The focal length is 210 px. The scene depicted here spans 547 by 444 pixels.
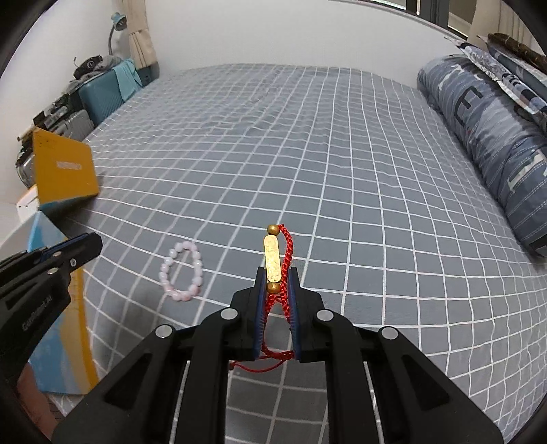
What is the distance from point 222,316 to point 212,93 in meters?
0.823

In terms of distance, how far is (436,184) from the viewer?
353mm

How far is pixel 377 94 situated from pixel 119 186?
0.856m

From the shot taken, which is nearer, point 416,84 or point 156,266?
point 156,266

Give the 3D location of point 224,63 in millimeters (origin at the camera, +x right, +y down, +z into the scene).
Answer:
(-279, -810, 821)

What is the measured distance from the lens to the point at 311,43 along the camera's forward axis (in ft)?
2.226

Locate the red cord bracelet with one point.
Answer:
[287,246]

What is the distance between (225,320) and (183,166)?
383 millimetres

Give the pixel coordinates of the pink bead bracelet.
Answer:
[181,272]

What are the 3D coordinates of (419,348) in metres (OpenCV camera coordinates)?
(0.157, 0.141, 0.165)

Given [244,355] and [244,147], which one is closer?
[244,355]

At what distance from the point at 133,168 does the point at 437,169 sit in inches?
28.00

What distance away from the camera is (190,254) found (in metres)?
0.248

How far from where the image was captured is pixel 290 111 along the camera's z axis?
0.544 meters

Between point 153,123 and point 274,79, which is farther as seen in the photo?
point 274,79

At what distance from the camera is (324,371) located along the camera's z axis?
6.37 inches

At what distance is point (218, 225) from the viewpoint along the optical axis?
0.923ft

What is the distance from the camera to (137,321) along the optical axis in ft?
0.606

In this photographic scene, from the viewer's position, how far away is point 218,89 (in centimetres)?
67.5
